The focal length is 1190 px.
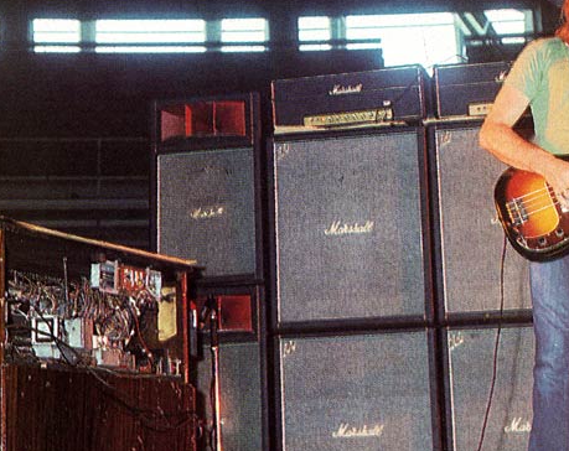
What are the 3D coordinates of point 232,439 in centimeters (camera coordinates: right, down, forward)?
(-18, 73, 411)

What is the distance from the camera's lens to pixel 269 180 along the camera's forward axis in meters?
4.18

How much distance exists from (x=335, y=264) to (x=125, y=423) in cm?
116

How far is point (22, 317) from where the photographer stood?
2888mm

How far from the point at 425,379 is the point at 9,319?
1.57 m

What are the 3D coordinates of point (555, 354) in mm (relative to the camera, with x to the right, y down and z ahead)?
(638, 304, 2806)

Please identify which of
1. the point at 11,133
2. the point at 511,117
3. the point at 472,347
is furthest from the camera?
the point at 11,133

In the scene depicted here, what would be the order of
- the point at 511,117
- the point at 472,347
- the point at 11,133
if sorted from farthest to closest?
the point at 11,133, the point at 472,347, the point at 511,117

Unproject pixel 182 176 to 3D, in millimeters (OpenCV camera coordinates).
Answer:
(-368, -178, 4328)

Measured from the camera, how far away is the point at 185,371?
350cm

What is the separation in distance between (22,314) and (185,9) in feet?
36.6

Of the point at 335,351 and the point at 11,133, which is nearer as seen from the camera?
the point at 335,351

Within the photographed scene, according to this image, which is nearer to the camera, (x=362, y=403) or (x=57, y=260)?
(x=57, y=260)

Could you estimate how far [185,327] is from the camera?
3523 mm

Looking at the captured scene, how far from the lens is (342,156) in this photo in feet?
13.4

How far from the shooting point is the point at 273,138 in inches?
164

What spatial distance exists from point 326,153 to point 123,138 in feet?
26.5

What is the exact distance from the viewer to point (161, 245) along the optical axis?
431cm

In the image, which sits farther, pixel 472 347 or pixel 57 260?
pixel 472 347

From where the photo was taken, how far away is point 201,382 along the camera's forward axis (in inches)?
165

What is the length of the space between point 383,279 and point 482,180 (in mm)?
467

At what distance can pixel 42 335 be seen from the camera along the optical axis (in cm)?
293

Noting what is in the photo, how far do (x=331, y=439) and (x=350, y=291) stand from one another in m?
0.49
